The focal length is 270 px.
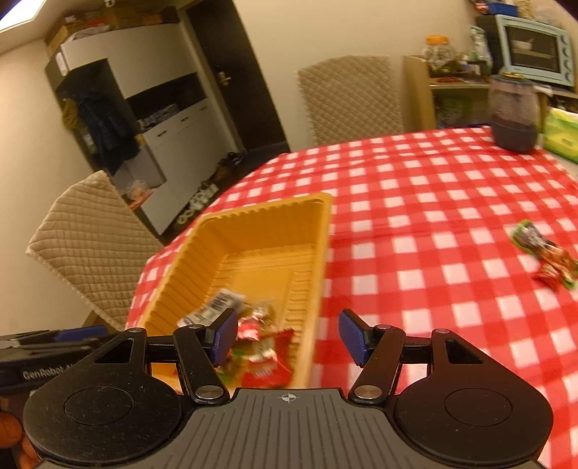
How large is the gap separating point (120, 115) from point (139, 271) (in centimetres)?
168.6

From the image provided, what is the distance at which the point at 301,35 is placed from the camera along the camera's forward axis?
104.7cm

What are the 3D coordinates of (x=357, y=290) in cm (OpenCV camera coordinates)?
(8.0, 4.8, 30.3)

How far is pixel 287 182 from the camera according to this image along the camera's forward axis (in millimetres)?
558

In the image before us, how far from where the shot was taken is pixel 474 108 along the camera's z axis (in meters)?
1.030

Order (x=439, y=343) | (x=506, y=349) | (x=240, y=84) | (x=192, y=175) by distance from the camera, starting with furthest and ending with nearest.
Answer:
(x=240, y=84), (x=192, y=175), (x=506, y=349), (x=439, y=343)

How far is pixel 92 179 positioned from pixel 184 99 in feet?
7.437

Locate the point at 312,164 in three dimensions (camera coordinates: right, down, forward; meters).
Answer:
(0.057, -0.195, 0.601)

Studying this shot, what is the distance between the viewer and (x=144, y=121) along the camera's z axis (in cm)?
203.5

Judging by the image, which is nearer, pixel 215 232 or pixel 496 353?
pixel 496 353

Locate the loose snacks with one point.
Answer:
(544, 252)

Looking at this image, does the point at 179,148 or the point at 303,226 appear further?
the point at 179,148

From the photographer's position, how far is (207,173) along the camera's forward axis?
2.745 metres

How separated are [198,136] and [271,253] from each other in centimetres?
268.3

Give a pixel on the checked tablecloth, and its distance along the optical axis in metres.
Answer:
[433, 224], 0.336 metres

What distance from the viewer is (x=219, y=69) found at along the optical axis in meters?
2.636

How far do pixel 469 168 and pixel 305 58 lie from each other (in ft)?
3.719

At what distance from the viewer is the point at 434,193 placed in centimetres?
38.6

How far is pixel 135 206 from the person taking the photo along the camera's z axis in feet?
6.361
